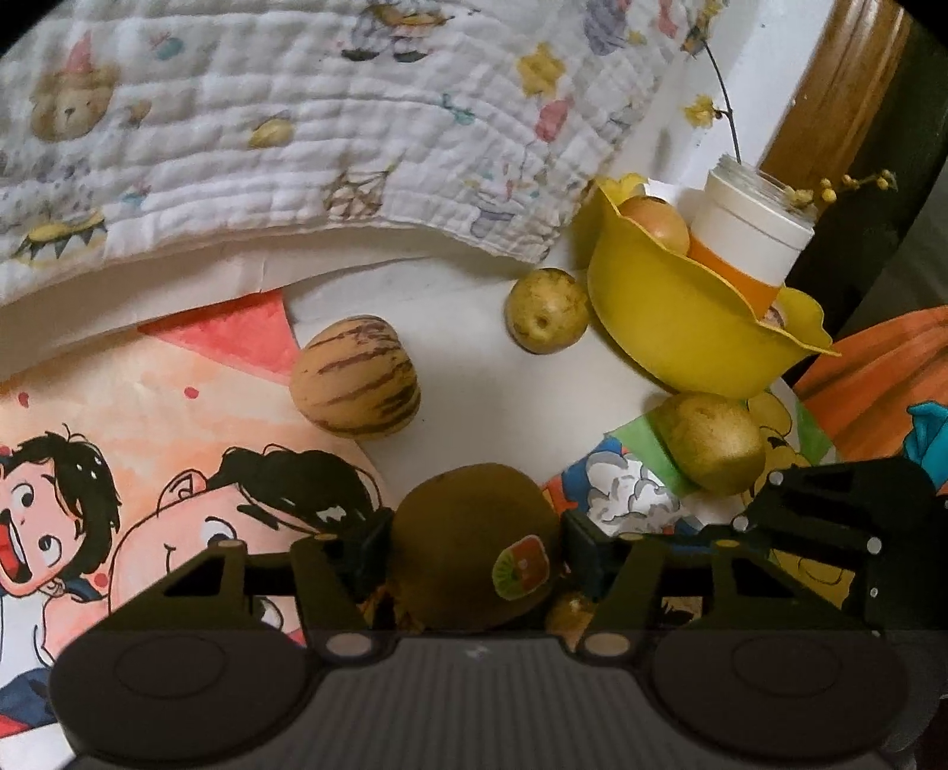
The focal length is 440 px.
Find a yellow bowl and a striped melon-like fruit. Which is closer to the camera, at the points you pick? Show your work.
Yellow bowl: at (682, 320), depth ≈ 23.9 cm
Striped melon-like fruit: at (356, 377), depth ≈ 16.1 cm
Depths: 16.1 < 23.9
Answer: striped melon-like fruit
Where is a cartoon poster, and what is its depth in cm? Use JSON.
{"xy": [149, 445], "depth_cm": 15.0}
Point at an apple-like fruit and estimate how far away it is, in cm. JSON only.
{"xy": [655, 223], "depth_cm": 24.6}
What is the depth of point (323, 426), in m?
0.169
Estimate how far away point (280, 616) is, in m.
0.130
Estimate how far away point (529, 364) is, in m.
0.268
